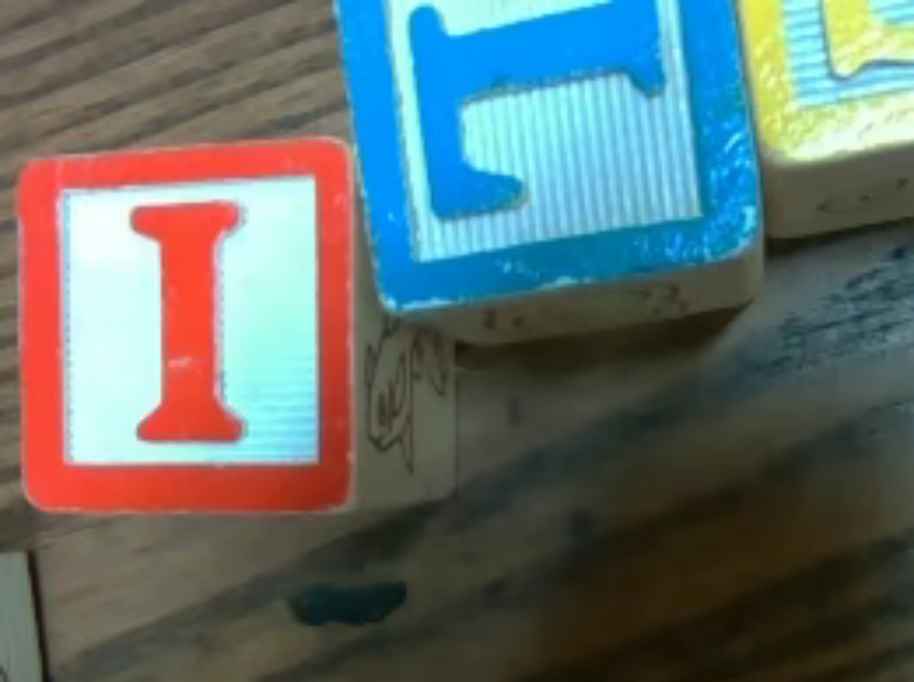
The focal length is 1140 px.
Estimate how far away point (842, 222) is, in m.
0.104
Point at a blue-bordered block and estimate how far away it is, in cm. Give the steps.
Pixel: (537, 5)
Opposite edges: (358, 139), (740, 83)
Span in pixels = sqrt((740 - 358)^2 + (139 - 83)^2) = 386 px
Physical span ≈ 2.9 cm
Distance from the camera = focal length * physical span / span in pixels = 1140 * 2.9 / 386 = 8.6 cm
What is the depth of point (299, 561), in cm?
12.3
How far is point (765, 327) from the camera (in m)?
0.112
